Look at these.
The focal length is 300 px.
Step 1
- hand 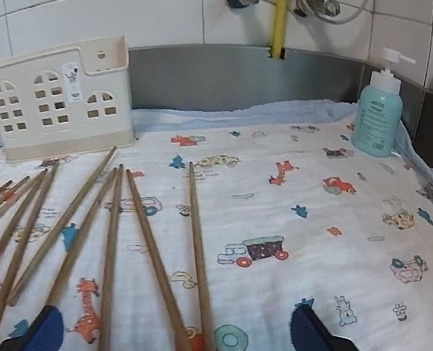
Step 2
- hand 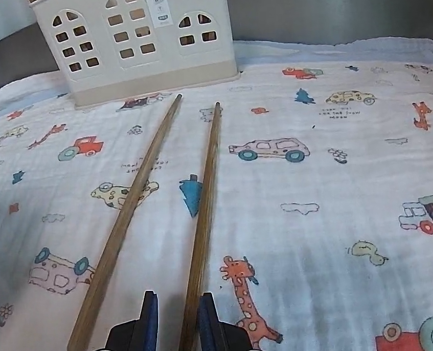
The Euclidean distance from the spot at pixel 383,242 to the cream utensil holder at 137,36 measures 10.6 in.
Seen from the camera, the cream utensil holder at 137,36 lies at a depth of 10.6 in.
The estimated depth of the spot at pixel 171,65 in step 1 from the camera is 18.2 in.
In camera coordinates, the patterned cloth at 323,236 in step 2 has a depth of 6.0 in.
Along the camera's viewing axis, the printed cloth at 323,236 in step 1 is 9.8 in out.
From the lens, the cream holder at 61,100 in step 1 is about 12.8 in away.
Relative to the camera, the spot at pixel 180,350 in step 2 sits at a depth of 4.4 in.
